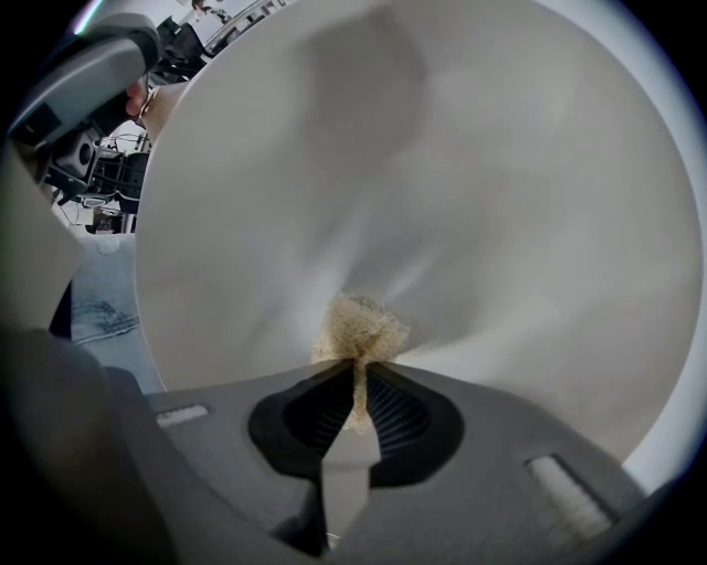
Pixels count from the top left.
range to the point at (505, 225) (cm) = 8.2
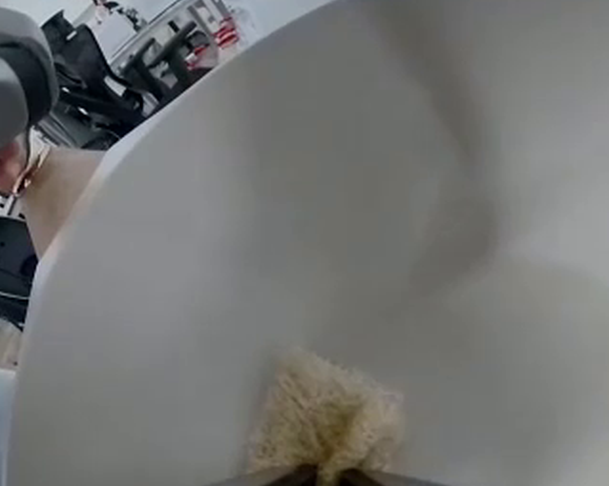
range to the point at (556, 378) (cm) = 7.7
